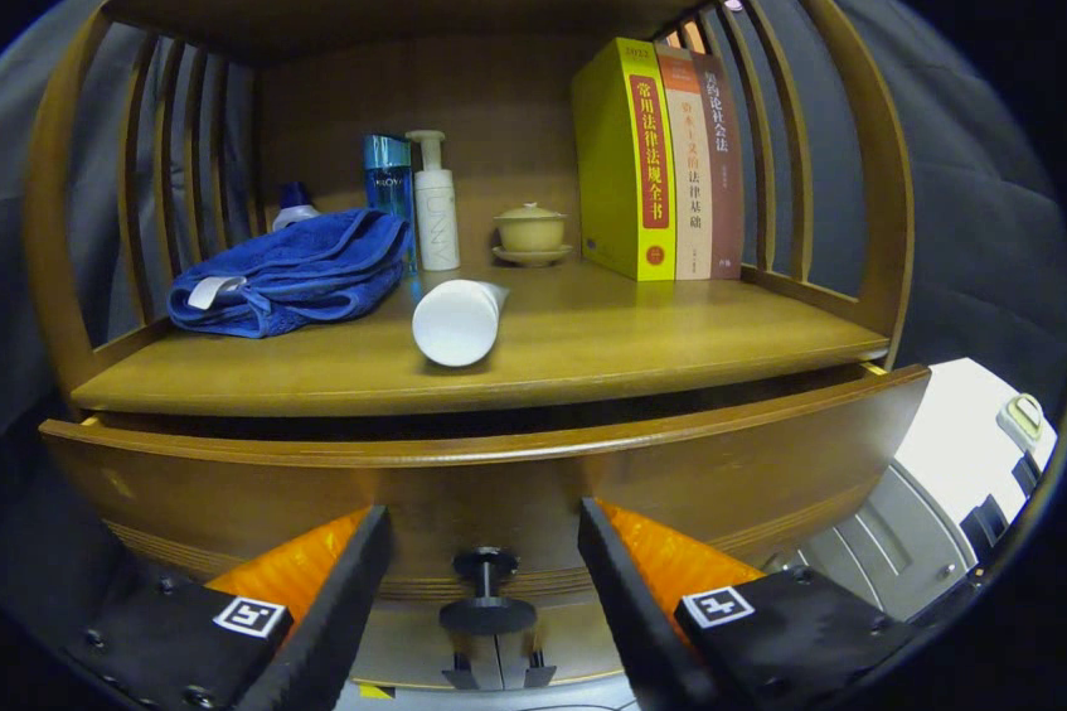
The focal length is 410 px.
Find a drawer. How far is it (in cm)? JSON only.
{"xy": [296, 484], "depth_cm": 13.6}
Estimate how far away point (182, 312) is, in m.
0.282
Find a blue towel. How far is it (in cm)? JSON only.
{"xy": [296, 271], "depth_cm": 27.7}
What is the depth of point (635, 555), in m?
0.100
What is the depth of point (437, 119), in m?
0.458
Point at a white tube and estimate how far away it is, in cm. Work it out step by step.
Position in the image: (455, 320)
Edges: (413, 313), (498, 332)
Apparent span = √((498 − 413)² + (332 − 313)²) = 87 px
True span ≈ 4.0 cm
Depth = focal length × true span / apparent span = 410 × 4.0 / 87 = 18.9 cm
